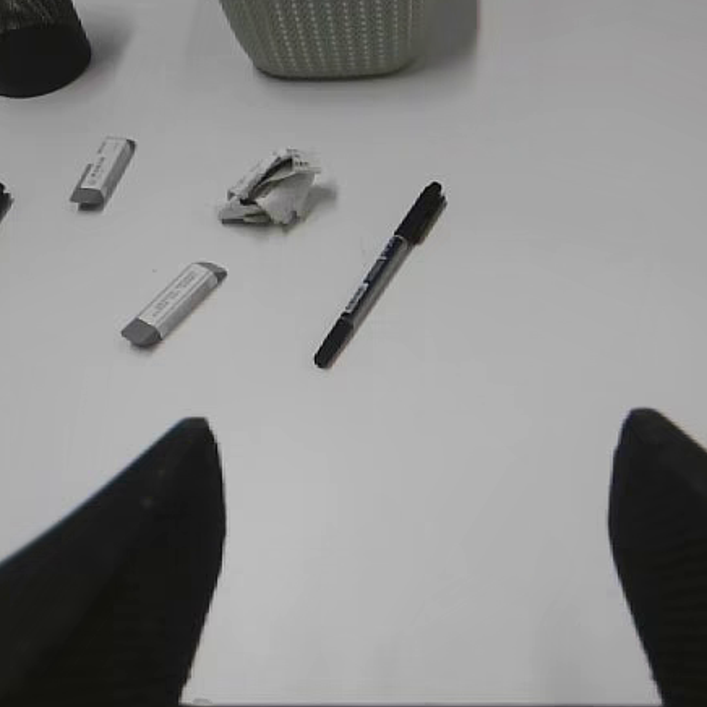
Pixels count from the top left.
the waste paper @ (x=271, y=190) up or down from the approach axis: Down
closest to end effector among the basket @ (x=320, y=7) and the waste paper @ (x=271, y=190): The waste paper
